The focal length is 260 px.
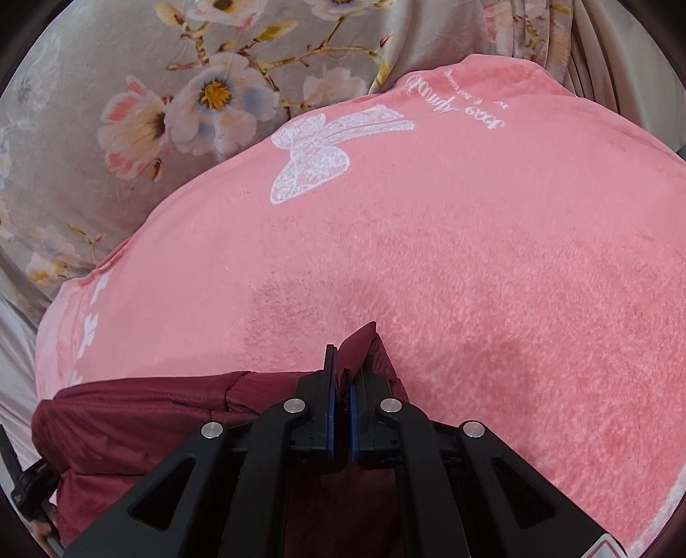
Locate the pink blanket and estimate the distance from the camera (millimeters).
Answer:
(472, 241), 158 millimeters

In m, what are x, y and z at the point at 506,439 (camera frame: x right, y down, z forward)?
(0.068, 0.064, 0.084)

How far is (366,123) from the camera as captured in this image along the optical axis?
1.164 feet

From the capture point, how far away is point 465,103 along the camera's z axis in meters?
0.325

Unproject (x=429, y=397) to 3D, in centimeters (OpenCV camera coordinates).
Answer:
(4.0, 5.1, 11.3)

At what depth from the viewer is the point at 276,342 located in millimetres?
170

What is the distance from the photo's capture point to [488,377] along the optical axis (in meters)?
0.106

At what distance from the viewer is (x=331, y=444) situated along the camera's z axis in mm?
67

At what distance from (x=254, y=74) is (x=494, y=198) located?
0.456 m

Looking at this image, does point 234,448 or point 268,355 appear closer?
point 234,448

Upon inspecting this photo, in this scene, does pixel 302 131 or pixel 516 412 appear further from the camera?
pixel 302 131

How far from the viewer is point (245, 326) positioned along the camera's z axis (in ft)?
0.626

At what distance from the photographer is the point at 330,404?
84 millimetres

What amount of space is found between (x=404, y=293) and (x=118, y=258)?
27.06 inches

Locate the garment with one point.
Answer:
(142, 421)

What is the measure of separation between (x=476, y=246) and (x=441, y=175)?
9.3 cm

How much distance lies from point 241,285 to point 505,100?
0.445 metres

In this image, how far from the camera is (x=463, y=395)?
0.350 ft

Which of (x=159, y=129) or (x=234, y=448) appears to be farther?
(x=159, y=129)
